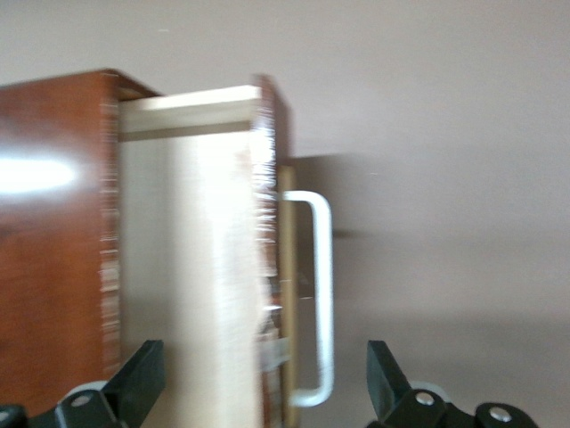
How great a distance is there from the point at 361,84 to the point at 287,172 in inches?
7.82

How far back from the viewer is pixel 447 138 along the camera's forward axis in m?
0.377

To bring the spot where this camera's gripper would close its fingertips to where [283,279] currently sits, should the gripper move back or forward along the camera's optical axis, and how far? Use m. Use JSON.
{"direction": "forward", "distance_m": 0.085}

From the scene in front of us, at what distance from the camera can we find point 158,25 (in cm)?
48.1

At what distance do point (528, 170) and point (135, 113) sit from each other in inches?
15.04

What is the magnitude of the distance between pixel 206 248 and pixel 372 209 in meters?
0.197

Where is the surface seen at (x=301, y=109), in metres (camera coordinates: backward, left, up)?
(-0.423, -0.017, 0.133)

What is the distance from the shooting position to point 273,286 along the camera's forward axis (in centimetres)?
23.5

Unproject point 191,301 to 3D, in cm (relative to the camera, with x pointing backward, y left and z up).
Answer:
(-30.4, 8.5, -7.4)

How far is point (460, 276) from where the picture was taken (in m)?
0.372

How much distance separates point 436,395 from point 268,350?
0.145 meters

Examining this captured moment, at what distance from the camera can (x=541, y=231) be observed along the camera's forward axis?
1.153 feet

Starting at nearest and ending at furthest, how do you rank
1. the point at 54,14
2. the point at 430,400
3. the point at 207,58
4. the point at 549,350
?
1. the point at 430,400
2. the point at 549,350
3. the point at 207,58
4. the point at 54,14

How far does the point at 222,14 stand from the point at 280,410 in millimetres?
465

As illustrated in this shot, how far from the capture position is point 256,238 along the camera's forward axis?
0.301 meters

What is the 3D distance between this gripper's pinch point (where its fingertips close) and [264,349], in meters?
0.074

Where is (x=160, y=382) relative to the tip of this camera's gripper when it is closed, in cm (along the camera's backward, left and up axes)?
(1.6, 4.5, -0.9)

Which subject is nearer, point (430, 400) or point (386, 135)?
point (430, 400)

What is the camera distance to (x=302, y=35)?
42.4cm

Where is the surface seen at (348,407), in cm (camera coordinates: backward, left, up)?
(-40.4, -7.2, -22.3)

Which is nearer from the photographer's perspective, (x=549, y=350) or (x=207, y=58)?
(x=549, y=350)

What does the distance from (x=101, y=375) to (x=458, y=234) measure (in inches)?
14.01

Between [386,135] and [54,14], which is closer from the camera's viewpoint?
[386,135]

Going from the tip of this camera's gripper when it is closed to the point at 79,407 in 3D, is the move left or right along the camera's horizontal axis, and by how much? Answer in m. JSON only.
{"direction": "left", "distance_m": 0.050}

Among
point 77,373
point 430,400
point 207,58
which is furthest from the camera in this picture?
point 207,58

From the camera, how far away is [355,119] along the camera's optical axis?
1.328ft

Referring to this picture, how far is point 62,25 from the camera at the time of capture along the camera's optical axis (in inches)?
20.83
